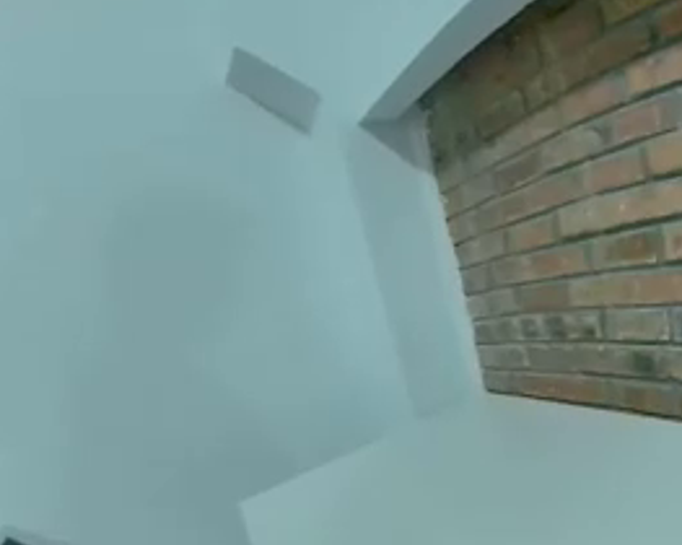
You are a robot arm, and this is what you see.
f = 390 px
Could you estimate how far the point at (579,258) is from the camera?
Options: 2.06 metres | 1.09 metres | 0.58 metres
0.58 metres
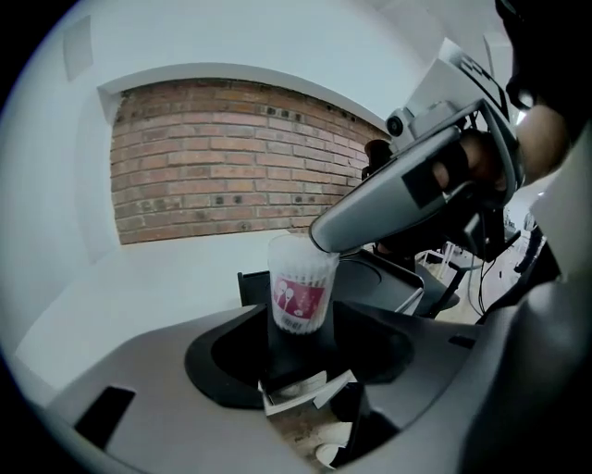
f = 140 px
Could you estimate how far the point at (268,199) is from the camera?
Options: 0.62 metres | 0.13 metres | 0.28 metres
0.62 metres
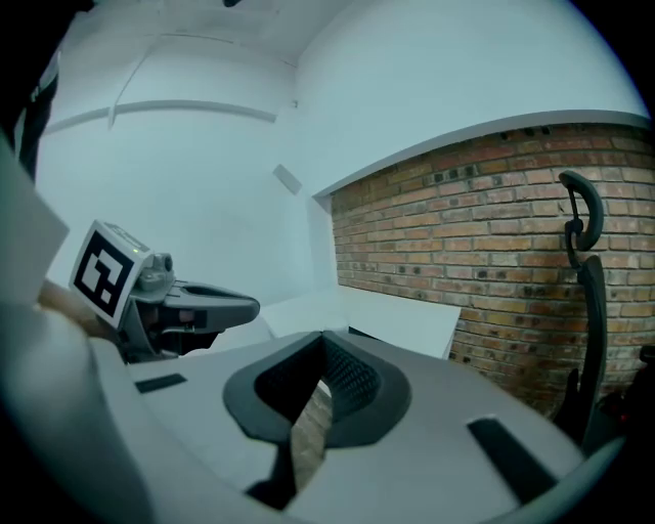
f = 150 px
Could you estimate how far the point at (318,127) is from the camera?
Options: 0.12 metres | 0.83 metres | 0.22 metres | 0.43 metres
0.83 metres
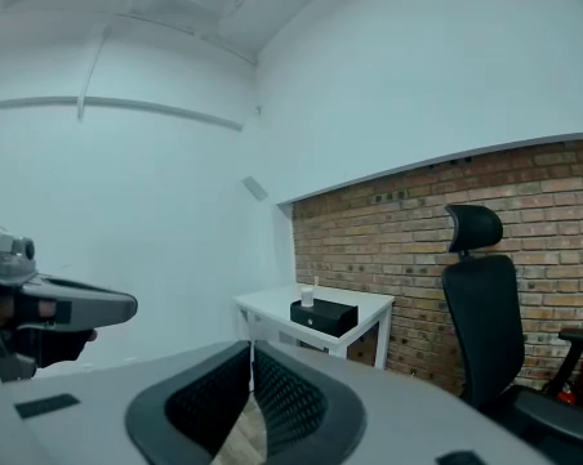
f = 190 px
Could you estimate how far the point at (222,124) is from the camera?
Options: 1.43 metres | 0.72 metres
1.43 metres
